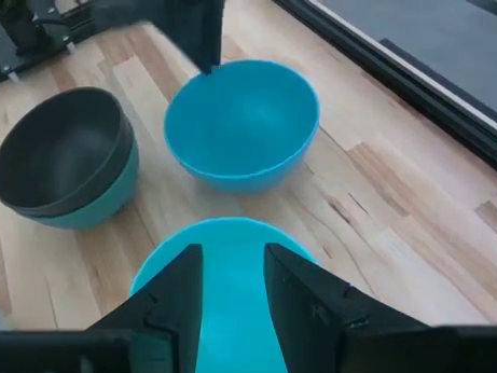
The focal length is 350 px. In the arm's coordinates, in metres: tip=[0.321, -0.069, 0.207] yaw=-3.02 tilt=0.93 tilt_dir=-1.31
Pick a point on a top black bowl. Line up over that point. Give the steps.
Top black bowl: pixel (65, 149)
Going straight down, the gripper lands at: (261, 351)
Gap right in the picture: about -0.207 m
Gap up in the picture: about 0.221 m
Picture right, in the arm's axes = (cos(yaw), sin(yaw)) = (cos(-3.02), sin(-3.02)) = (-0.993, -0.121)
Picture up, in the arm's axes = (-sin(yaw), cos(yaw)) = (0.121, -0.993)
Move = gap right * picture right + gap up * picture up = -0.207 * (-0.993, -0.121) + 0.221 * (0.121, -0.993) = (0.232, -0.194) m
Target = tip + move = (0.321, -0.069) + (0.232, -0.194) = (0.553, -0.263) m
Distance to move = sqrt(0.232^2 + (-0.194)^2) = 0.302 m
Lined up before moving (within 0.02 m)? 0.302 >= 0.02, so no
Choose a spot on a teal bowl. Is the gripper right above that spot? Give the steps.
Teal bowl: pixel (101, 209)
Going straight down, the gripper lands at: (261, 351)
Gap right in the picture: about -0.141 m
Gap up in the picture: about 0.126 m
Picture right, in the arm's axes = (cos(yaw), sin(yaw)) = (cos(-3.02), sin(-3.02)) = (-0.993, -0.121)
Picture up, in the arm's axes = (-sin(yaw), cos(yaw)) = (0.121, -0.993)
Move = gap right * picture right + gap up * picture up = -0.141 * (-0.993, -0.121) + 0.126 * (0.121, -0.993) = (0.155, -0.108) m
Target = tip + move = (0.321, -0.069) + (0.155, -0.108) = (0.476, -0.177) m
Distance to move = sqrt(0.155^2 + (-0.108)^2) = 0.189 m
Lined up (within 0.02 m)? 0.189 >= 0.02, so no
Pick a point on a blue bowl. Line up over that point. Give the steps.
Blue bowl: pixel (243, 116)
Going straight down, the gripper lands at: (261, 351)
Gap right in the picture: about 0.002 m
Gap up in the picture: about 0.249 m
Picture right, in the arm's axes = (cos(yaw), sin(yaw)) = (cos(-3.02), sin(-3.02)) = (-0.993, -0.121)
Picture up, in the arm's axes = (-sin(yaw), cos(yaw)) = (0.121, -0.993)
Move = gap right * picture right + gap up * picture up = 0.002 * (-0.993, -0.121) + 0.249 * (0.121, -0.993) = (0.028, -0.247) m
Target = tip + move = (0.321, -0.069) + (0.028, -0.247) = (0.349, -0.316) m
Distance to move = sqrt(0.028^2 + (-0.247)^2) = 0.249 m
Lined up before moving (within 0.02 m)? 0.249 >= 0.02, so no
